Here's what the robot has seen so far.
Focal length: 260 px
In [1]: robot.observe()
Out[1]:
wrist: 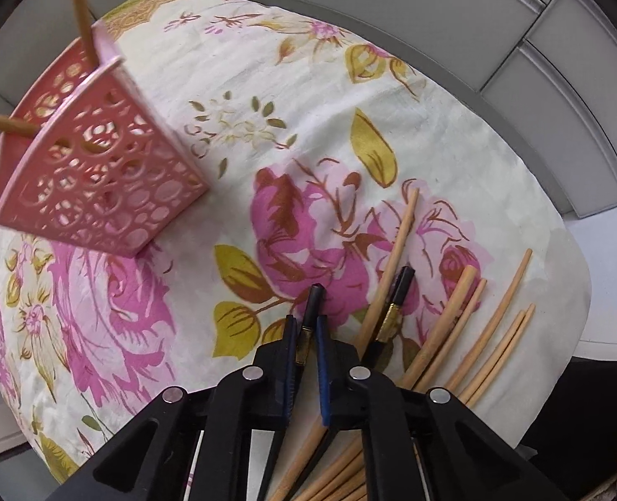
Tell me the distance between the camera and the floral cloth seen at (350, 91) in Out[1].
14.9 cm.
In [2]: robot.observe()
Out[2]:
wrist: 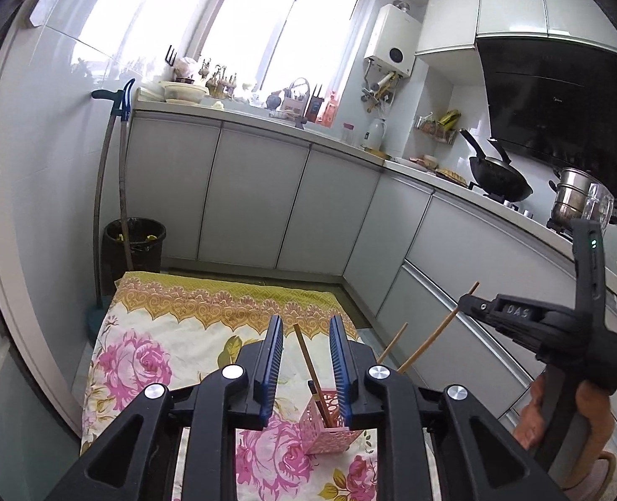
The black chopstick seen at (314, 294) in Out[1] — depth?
12.6 cm.
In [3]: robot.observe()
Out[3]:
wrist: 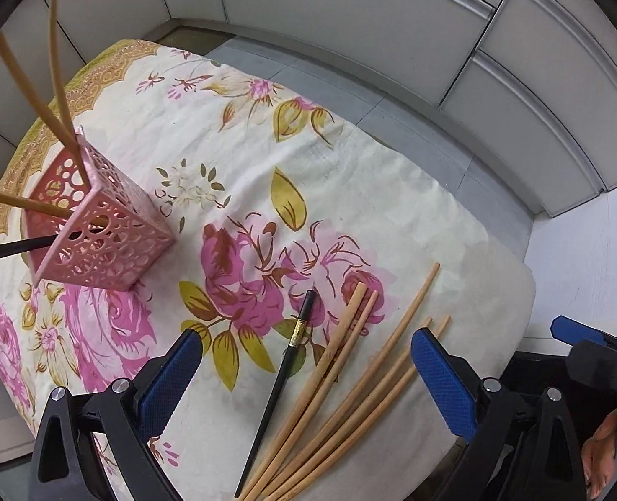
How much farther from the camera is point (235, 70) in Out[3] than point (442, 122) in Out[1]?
9.4 cm.
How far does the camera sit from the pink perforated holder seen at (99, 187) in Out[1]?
7.4 cm.
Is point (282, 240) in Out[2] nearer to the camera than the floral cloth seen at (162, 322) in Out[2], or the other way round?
The floral cloth seen at (162, 322) in Out[2].
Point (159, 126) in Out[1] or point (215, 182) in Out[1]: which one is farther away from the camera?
Point (215, 182) in Out[1].
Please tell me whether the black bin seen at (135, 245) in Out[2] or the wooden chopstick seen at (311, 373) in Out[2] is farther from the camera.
The black bin.
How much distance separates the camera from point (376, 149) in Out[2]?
162.7 cm.
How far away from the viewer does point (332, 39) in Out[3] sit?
50.5 cm.
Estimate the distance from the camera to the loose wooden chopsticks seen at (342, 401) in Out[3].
16.5 cm.
